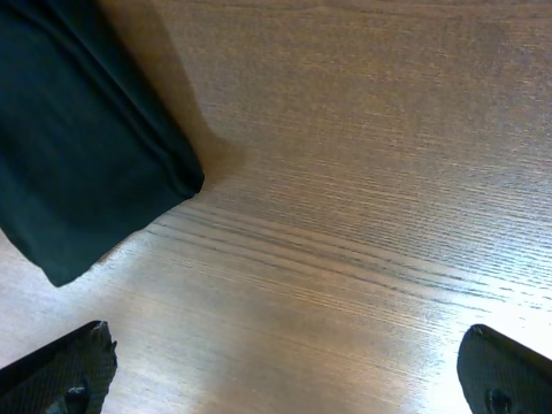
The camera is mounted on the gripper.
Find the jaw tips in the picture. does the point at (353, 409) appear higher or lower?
lower
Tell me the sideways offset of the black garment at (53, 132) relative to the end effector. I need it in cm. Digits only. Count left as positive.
18
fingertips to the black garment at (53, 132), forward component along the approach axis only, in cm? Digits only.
21
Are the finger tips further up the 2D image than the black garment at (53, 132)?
no
